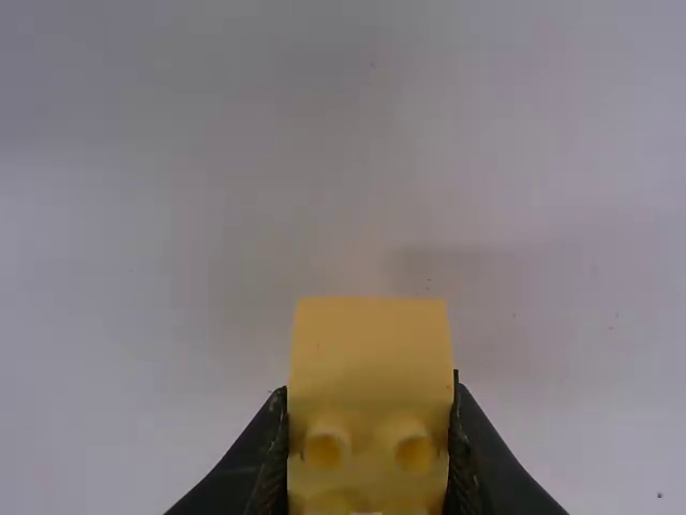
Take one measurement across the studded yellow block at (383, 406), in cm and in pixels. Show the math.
True size ≈ 3.0 cm
Opposite edges: (288, 406), (450, 406)
Apparent size = 450 − 288 = 162 px
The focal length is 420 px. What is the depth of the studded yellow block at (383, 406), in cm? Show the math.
Depth = focal length × true size ÷ apparent size = 420 × 3.0 ÷ 162 = 7.8 cm
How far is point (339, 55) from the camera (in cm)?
9.8
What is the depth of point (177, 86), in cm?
9.8
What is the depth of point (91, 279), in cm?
11.4
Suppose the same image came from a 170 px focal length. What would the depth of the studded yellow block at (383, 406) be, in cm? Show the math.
Depth = focal length × true size ÷ apparent size = 170 × 3.0 ÷ 162 = 3.1 cm
